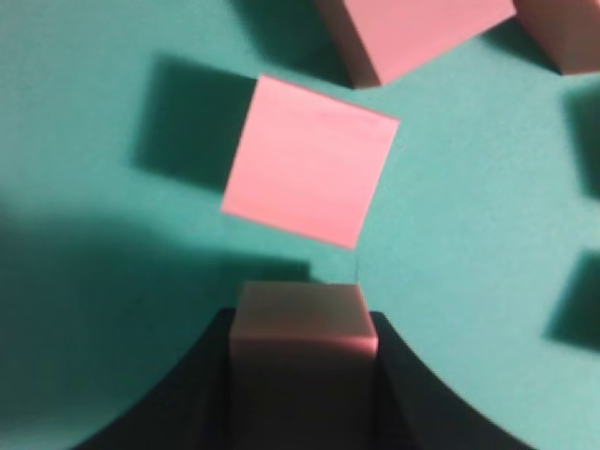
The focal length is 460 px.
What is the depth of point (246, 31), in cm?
11.8
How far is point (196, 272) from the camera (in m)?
0.130
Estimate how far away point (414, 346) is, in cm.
14.0
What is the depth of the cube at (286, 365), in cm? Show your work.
Real size ≈ 3.0 cm
Endpoints: (230, 365), (374, 365)
Apparent size = 374 - 230 = 144 px
Depth = focal length * real size / apparent size = 460 * 3.0 / 144 = 9.6 cm
